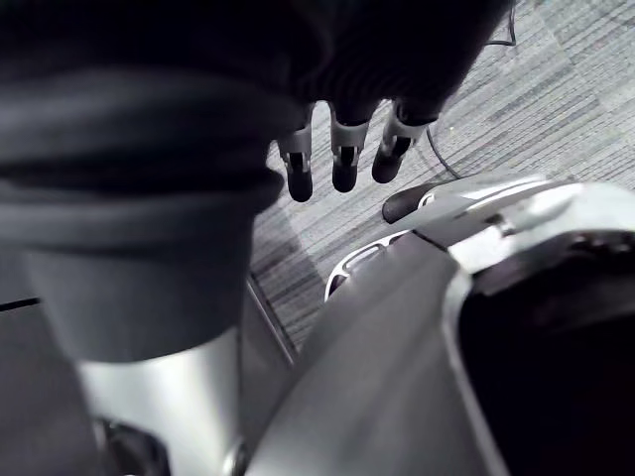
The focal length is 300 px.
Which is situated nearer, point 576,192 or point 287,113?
point 287,113

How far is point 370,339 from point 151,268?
7.3cm

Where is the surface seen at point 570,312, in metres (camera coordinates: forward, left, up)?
(0.100, -0.087, -0.021)

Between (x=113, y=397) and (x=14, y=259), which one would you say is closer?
(x=113, y=397)

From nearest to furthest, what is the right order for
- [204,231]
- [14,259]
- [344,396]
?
[204,231], [344,396], [14,259]

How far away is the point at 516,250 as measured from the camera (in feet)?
0.341

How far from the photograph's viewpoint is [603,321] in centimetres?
9.6

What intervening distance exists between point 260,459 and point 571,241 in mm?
121

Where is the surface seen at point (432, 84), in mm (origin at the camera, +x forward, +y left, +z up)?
(82, -34, 45)

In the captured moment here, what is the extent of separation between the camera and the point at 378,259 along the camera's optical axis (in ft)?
0.493

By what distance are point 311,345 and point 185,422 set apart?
56mm

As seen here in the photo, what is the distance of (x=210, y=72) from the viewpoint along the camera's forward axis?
0.153 ft

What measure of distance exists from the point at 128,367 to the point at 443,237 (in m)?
0.117

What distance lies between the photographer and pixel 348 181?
0.590 feet

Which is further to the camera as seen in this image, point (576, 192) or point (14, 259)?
point (14, 259)

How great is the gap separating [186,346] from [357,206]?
56.7 cm

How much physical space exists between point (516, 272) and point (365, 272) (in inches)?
2.40

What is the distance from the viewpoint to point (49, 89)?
4.1 centimetres

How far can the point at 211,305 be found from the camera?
0.068 metres

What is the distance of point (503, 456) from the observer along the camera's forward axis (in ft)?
0.312

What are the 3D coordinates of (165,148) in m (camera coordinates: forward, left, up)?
(0.049, 0.024, 0.017)

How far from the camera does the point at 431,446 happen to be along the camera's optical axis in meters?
0.069

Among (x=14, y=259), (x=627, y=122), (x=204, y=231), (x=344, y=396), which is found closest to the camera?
(x=204, y=231)
